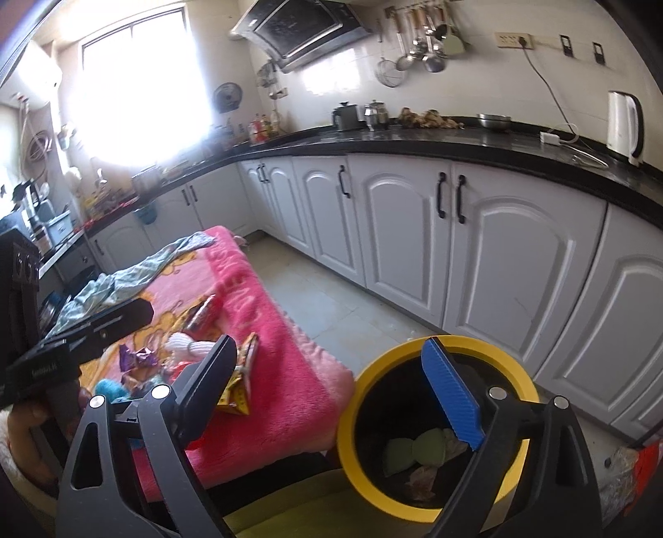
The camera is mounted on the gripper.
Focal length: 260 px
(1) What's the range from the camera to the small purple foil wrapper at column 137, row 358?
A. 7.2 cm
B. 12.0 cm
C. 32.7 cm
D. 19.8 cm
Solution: C. 32.7 cm
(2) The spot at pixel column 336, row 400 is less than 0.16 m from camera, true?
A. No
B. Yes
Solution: A. No
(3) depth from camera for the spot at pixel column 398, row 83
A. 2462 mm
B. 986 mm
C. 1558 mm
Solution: B. 986 mm
